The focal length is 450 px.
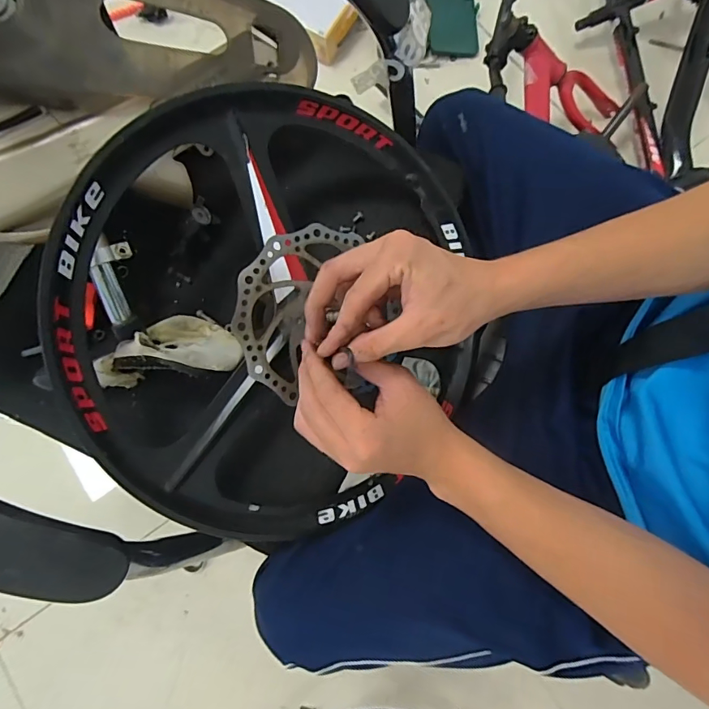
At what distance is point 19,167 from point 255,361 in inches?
10.03

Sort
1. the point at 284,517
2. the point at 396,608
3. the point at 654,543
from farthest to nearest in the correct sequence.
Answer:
the point at 284,517 → the point at 396,608 → the point at 654,543

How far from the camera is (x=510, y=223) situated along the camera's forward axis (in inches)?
20.93

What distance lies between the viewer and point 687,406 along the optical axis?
345mm

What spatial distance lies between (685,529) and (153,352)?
1.460 ft

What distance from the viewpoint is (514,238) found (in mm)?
535

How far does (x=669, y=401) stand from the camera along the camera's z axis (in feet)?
1.156

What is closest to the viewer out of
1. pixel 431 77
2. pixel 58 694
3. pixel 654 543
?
pixel 654 543

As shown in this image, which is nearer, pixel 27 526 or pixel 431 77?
pixel 27 526

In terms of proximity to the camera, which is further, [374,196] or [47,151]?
[374,196]

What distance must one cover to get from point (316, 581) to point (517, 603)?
170 millimetres

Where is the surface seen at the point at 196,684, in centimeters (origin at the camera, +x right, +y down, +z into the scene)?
(-29.5, 61.6, 84.7)

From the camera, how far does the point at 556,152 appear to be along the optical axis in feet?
1.674

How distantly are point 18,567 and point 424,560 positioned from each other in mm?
297

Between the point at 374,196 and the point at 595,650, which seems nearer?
the point at 595,650

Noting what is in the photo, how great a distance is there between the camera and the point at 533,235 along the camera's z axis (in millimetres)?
530

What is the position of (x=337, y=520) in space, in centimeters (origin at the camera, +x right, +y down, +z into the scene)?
(-1.7, 16.5, 45.0)

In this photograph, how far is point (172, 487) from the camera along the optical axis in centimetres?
38.6

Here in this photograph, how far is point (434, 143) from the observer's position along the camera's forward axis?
550mm

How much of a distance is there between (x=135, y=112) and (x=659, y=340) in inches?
18.88

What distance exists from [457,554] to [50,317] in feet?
1.249

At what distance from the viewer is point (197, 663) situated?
0.861 m

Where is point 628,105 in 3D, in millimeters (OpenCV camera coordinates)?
(580, -529, 961)
